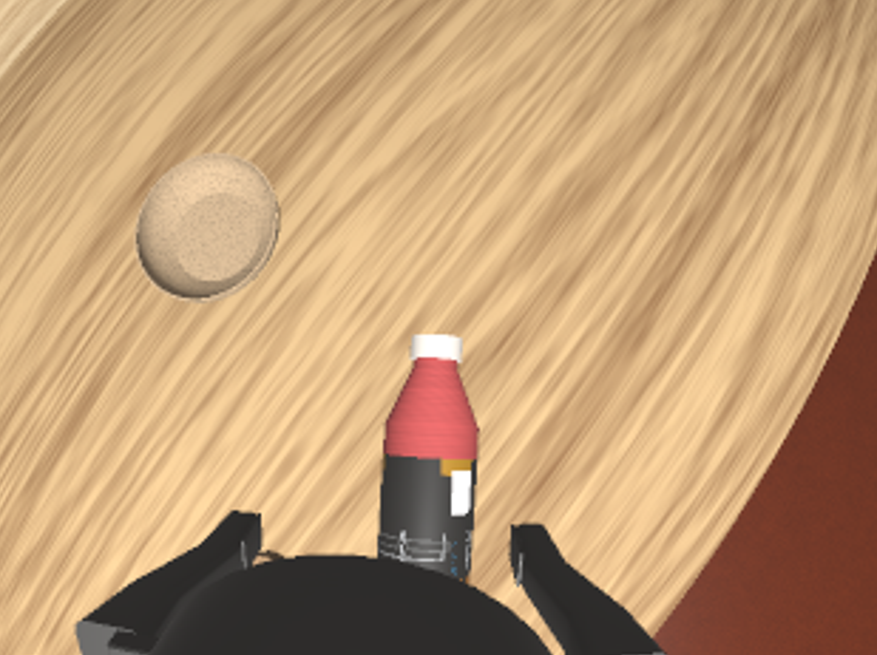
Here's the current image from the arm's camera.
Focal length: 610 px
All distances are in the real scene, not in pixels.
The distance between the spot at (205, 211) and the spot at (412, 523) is 9.9 inches.
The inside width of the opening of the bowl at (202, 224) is 3.9 inches.
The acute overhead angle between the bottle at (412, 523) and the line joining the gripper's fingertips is 88°.
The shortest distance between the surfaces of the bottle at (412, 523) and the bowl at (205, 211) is 4.0 inches.
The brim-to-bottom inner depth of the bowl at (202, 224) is 1.0 inches.
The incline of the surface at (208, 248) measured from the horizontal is 0°.
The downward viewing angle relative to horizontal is 81°.
